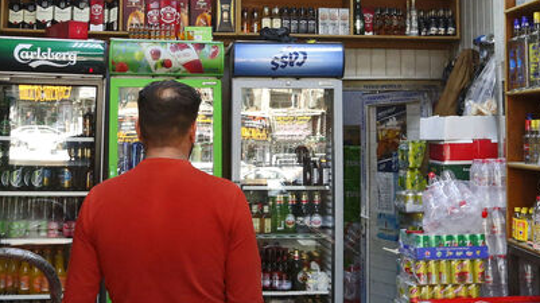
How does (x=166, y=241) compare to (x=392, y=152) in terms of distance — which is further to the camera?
(x=392, y=152)

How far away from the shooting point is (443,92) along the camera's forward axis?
15.0 feet

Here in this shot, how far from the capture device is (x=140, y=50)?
3724mm

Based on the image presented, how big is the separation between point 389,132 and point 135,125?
97.8 inches

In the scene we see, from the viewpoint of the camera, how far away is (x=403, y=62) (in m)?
5.23

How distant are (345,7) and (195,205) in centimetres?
375

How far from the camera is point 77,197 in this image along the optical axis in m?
3.96

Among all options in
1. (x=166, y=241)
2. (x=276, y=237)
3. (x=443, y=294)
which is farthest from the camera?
(x=276, y=237)

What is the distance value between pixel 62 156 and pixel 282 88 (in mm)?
1718

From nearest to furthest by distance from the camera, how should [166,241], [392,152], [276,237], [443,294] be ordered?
1. [166,241]
2. [443,294]
3. [276,237]
4. [392,152]

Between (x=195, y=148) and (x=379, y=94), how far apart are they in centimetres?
196

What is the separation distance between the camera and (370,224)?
5233mm

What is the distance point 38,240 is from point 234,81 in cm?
183

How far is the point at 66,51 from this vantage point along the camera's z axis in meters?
3.59

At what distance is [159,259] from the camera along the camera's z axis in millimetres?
1670

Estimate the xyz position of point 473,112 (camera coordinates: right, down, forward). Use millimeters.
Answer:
(1309, -277, 3937)

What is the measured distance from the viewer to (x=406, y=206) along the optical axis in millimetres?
3726

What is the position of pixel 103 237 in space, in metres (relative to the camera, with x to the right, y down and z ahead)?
(-0.53, 0.27, 1.69)

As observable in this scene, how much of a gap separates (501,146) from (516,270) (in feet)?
2.62

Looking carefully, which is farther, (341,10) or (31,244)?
(341,10)

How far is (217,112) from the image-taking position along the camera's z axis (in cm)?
396

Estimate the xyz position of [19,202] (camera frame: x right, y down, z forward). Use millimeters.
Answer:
(-1935, 405, 3967)
